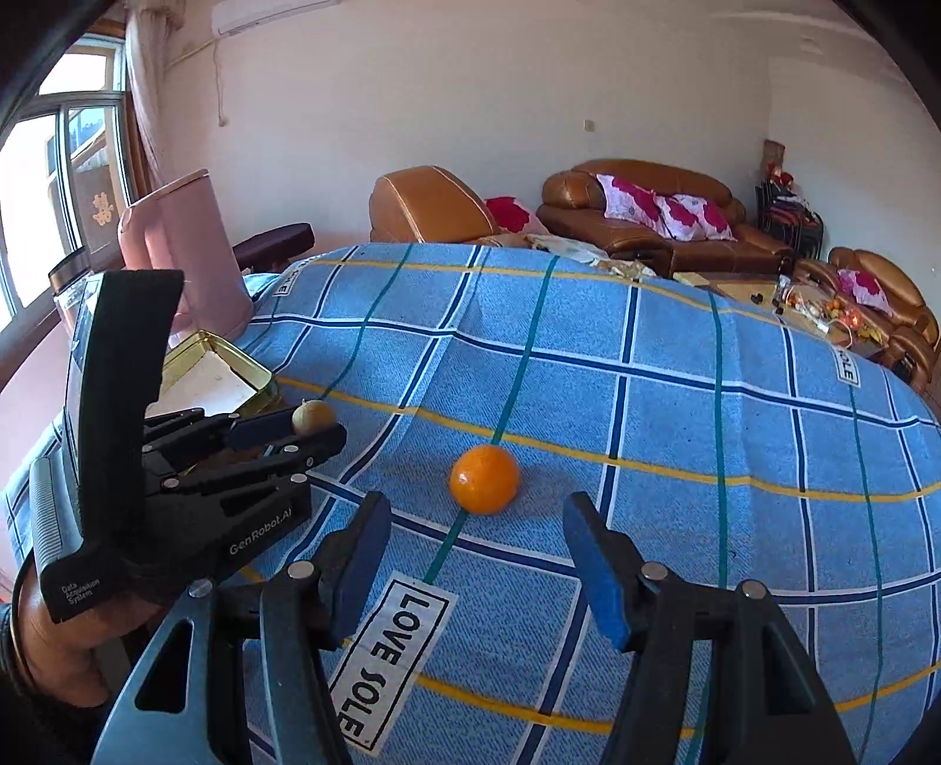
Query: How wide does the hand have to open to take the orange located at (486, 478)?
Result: 3.9 centimeters.
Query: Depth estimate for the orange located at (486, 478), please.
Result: 18.6 centimeters.
